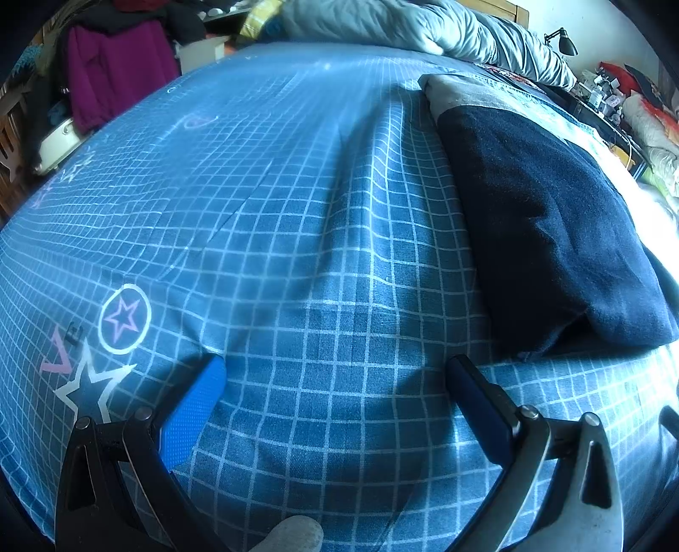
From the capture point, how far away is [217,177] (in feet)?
0.559

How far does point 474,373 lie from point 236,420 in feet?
0.330

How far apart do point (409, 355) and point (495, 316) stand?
0.051 meters

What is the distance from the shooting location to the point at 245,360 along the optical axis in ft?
0.359

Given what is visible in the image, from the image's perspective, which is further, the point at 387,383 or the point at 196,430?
the point at 387,383

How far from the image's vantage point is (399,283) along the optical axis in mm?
126

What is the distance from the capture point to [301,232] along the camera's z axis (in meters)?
0.141

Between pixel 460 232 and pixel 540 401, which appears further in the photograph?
pixel 460 232

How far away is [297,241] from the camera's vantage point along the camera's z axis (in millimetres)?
138

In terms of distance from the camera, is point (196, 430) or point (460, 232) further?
point (460, 232)

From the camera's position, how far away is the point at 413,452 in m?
0.087

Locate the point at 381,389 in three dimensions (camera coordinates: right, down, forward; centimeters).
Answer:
(2.0, 4.6, 10.3)

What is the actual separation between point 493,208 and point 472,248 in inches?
1.07

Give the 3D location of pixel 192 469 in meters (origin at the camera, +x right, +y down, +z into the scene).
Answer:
(-0.063, 0.083, 0.080)

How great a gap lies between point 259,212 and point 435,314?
0.378 feet

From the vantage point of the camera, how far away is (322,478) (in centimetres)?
8.3

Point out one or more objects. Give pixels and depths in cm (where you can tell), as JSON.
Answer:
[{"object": "blue grid-patterned bedsheet", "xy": [271, 204], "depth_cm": 15.3}, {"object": "purple garment", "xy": [114, 67]}, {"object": "black lamp", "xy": [562, 40]}, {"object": "folded dark navy garment", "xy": [547, 221]}, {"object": "grey quilt", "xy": [415, 25]}]

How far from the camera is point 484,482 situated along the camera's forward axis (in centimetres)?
7.4
